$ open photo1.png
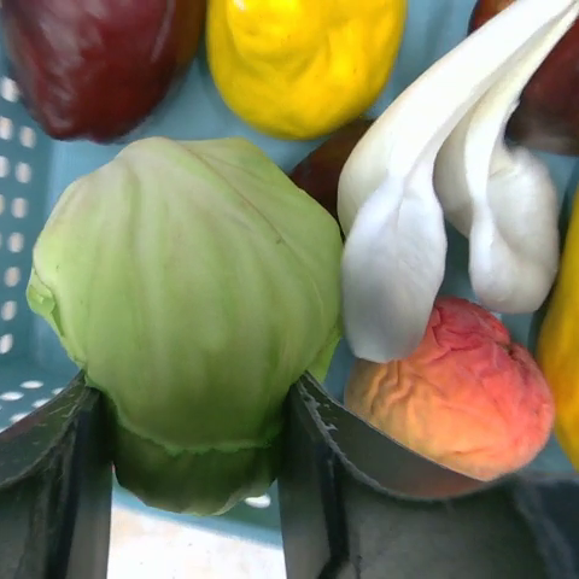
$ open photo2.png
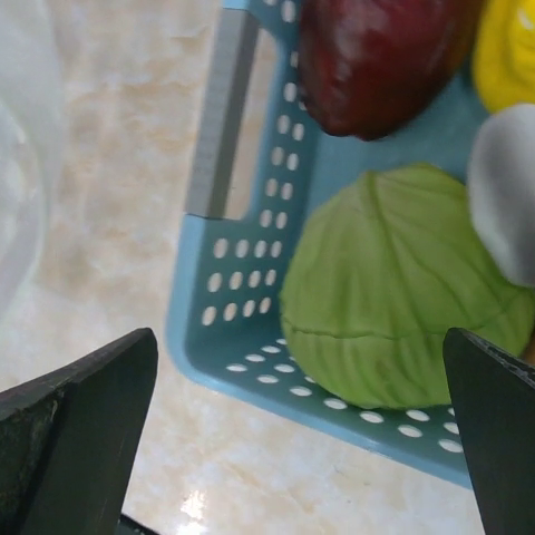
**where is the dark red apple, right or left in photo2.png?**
right

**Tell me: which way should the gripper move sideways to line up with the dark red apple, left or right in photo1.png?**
left

